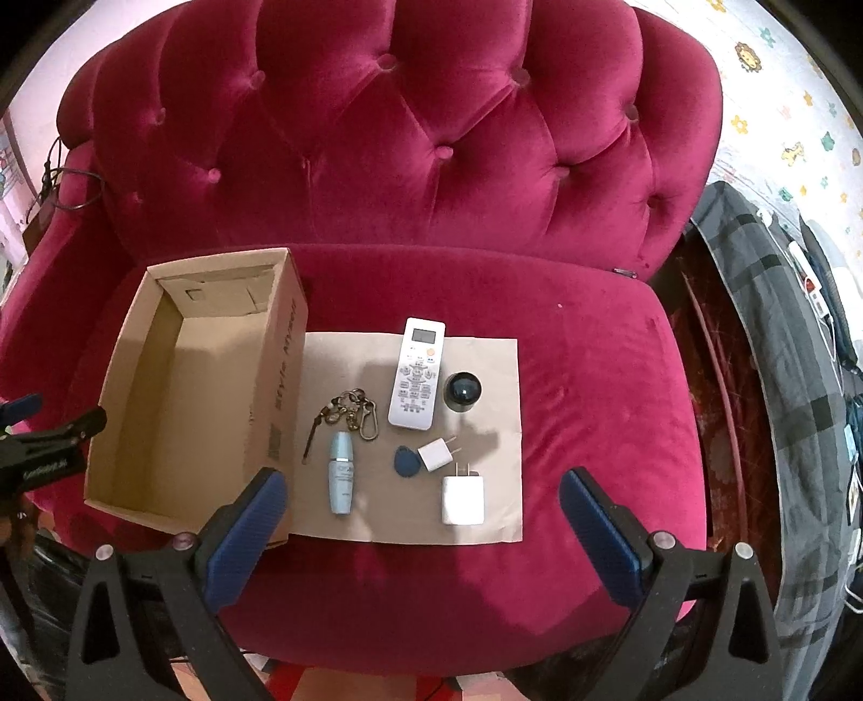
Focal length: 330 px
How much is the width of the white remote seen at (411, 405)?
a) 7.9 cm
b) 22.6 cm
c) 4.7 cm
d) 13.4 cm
c

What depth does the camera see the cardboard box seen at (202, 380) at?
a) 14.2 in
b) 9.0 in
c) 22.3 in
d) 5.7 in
a

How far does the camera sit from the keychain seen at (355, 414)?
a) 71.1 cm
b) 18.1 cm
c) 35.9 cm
c

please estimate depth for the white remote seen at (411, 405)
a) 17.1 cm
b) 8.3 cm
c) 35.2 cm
c

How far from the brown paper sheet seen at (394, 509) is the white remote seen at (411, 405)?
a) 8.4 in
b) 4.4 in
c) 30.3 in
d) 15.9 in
b

